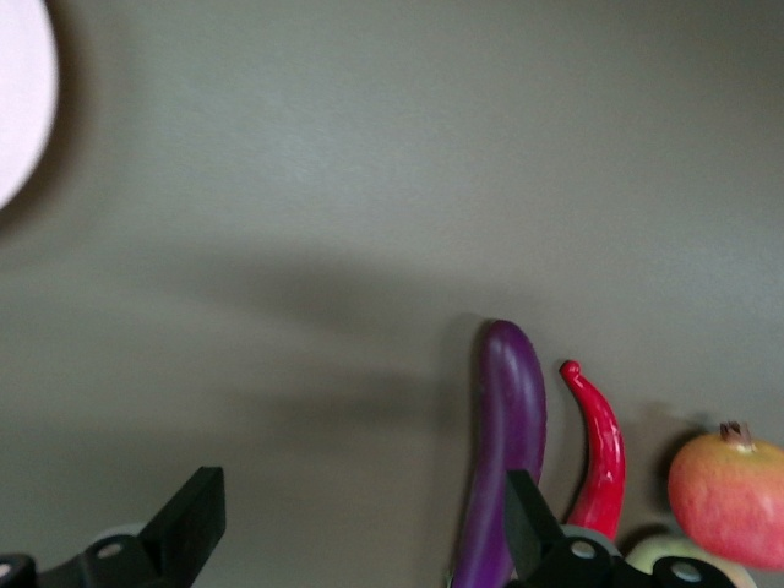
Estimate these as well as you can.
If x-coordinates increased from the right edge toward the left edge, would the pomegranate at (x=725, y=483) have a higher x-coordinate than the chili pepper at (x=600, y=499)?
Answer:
no
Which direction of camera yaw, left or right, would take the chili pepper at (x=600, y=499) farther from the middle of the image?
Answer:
left
